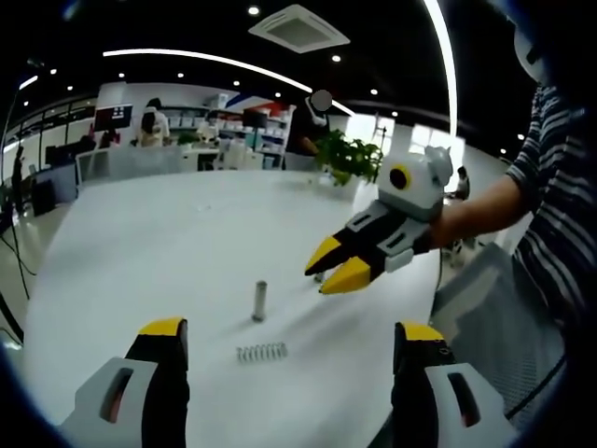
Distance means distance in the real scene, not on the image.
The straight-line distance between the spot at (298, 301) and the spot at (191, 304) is 0.149 metres.
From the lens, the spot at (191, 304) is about 0.219 metres away.
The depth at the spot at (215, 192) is 0.689 metres.
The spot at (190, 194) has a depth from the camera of 0.629 metres.
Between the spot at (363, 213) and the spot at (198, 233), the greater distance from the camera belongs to the spot at (198, 233).
